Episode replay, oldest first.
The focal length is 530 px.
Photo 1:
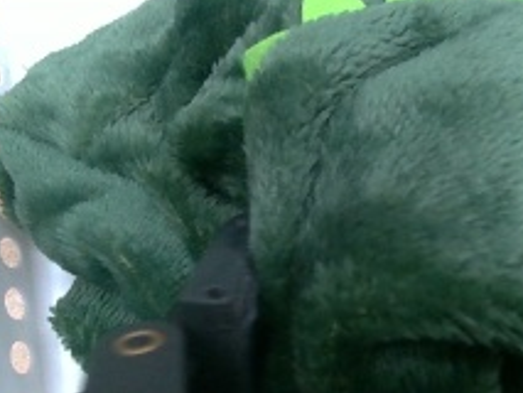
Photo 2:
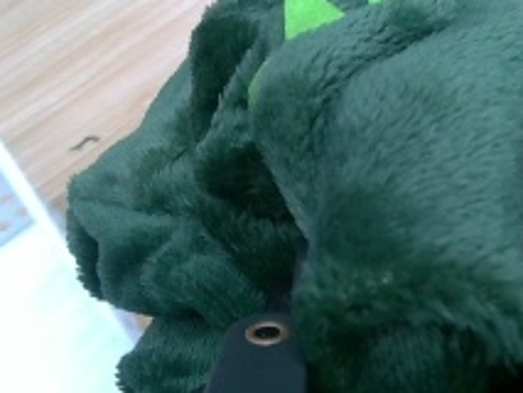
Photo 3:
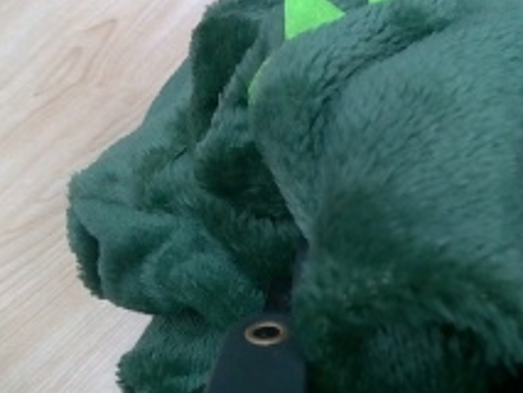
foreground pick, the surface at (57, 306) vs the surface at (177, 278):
the surface at (177, 278)
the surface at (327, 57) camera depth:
0.07 m
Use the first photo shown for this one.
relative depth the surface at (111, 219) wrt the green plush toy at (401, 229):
0.06 m
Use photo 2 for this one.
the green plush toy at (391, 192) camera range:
0.07 m
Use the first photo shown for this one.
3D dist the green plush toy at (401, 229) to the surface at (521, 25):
0.04 m
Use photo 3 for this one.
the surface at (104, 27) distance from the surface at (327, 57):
0.27 m
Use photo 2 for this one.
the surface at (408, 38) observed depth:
0.07 m
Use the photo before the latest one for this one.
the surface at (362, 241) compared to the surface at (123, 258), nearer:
the surface at (362, 241)
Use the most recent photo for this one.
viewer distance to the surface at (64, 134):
0.29 m
